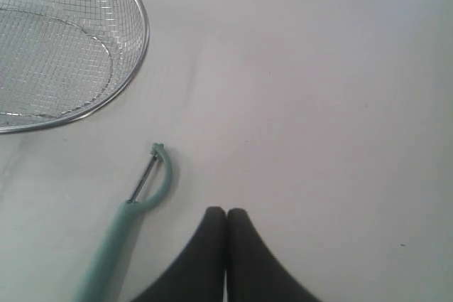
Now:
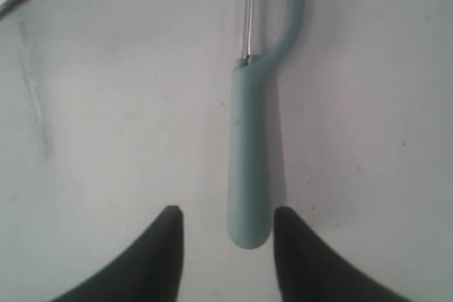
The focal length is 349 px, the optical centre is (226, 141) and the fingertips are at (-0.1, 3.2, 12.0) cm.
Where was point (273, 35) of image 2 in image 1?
[151, 194]
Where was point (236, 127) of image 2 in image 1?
[108, 233]
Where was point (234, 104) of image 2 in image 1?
[113, 220]
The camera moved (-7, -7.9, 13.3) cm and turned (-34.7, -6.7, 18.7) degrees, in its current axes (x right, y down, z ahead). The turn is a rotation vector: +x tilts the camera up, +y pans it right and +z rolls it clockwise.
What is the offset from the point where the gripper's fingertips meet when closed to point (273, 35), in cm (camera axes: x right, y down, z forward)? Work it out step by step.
Match in image 1: (151, 194)
Lens distortion: small
Corrected for the turn = (151, 194) rotated by (34.7, 6.7, -18.7) degrees = (175, -8)
Parallax in x = 175 − 273 = -98 px
Pixels from centre = 175 − 226 = -51 px
Depth = (focal length × move right − pixels from centre × move ahead) / parallax = (349 × (-7) − (-51) × 13.3) / (-98) = (-2443 − (-678.3)) / (-98) = -1764.7 / (-98) = 18.0 cm
Right of the camera = (x − centre x) × depth / focal length = (273 − 226) × 18.0 / 349 = 2.4 cm
Down from the camera = (y − centre y) × depth / focal length = (35 − 141) × 18.0 / 349 = -5.5 cm
From the fingertips = (right, down, depth) − fingertips = (2.4, -5.5, 18.0) − (-0.1, 3.2, 12.0) = (2.5, -8.7, 6.0) cm
Between the fingers? no
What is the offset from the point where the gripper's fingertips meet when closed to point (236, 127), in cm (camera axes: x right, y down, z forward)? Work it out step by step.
Match in image 1: (108, 233)
Lens distortion: small
Corrected for the turn = (108, 233) rotated by (34.7, 6.7, -18.7) degrees = (152, 45)
Parallax in x = 152 − 236 = -84 px
Pixels from centre = 152 − 226 = -74 px
Depth = (focal length × move right − pixels from centre × move ahead) / parallax = (349 × (-7) − (-74) × 13.3) / (-84) = (-2443 − (-984.2)) / (-84) = -1458.8 / (-84) = 17.4 cm
Right of the camera = (x − centre x) × depth / focal length = (236 − 226) × 17.4 / 349 = 0.5 cm
Down from the camera = (y − centre y) × depth / focal length = (127 − 141) × 17.4 / 349 = -0.7 cm
From the fingertips = (right, down, depth) − fingertips = (0.5, -0.7, 17.4) − (-0.1, 3.2, 12.0) = (0.6, -3.9, 5.4) cm
Between the fingers? no
